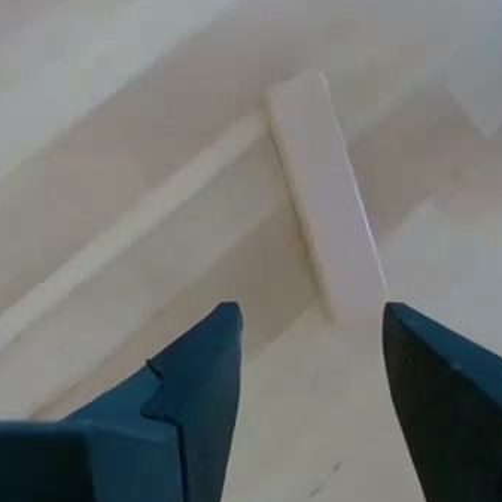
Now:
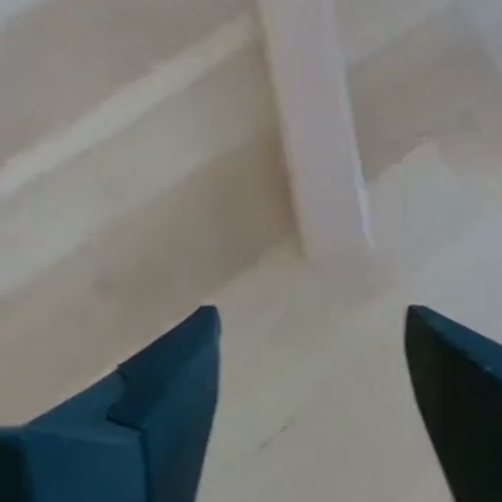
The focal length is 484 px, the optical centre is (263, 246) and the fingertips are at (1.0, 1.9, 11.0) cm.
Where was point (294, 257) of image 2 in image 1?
[322, 320]
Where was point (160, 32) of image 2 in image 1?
[183, 135]
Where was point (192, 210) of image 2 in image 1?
[227, 287]
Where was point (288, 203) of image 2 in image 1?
[310, 269]
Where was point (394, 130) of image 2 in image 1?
[396, 193]
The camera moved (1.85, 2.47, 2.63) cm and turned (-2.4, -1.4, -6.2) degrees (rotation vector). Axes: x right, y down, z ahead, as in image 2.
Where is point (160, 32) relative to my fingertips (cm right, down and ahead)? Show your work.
Same point in image 1: (183, 135)
Lens distortion: small
With the camera's turn undone = (183, 135) rotated by (2.4, 1.4, 6.2) degrees = (208, 106)
Shift in y = 106 - 32 = 74 px
Pixels from centre = 106 - 246 = -140 px
Depth = (focal length * move down - pixels from centre * move ahead) / shift = (484 * 2.47 - (-140) * 2.63) / 74 = (1195.48 - (-368.2)) / 74 = 1563.68 / 74 = 21.1 cm
Right of the camera ~ -4.6 cm
Down from the camera ~ -9.5 cm
From the fingertips = (right, down, depth) - fingertips = (-4.6, -9.5, 21.1) - (1.0, 1.9, 11.0) = (-5.6, -11.4, 10.1) cm
Between the fingers? no
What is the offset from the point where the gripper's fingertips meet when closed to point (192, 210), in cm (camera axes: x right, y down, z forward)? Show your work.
Same point in image 1: (227, 287)
Lens distortion: small
With the camera's turn undone = (227, 287) rotated by (2.4, 1.4, 6.2) degrees = (236, 263)
Shift in y = 263 - 210 = 53 px
Pixels from centre = 263 - 246 = 17 px
Depth = (focal length * move down - pixels from centre * move ahead) / shift = (484 * 2.47 - 17 * 2.63) / 53 = (1195.48 - 44.71) / 53 = 1150.77 / 53 = 21.7 cm
Right of the camera = (x - centre x) * depth / focal length = (192 - 263) * 21.7 / 484 = -3.2 cm
Down from the camera = (y - centre y) * depth / focal length = (210 - 246) * 21.7 / 484 = -1.6 cm
From the fingertips = (right, down, depth) - fingertips = (-3.2, -1.6, 21.7) - (1.0, 1.9, 11.0) = (-4.2, -3.5, 10.7) cm
Between the fingers? no
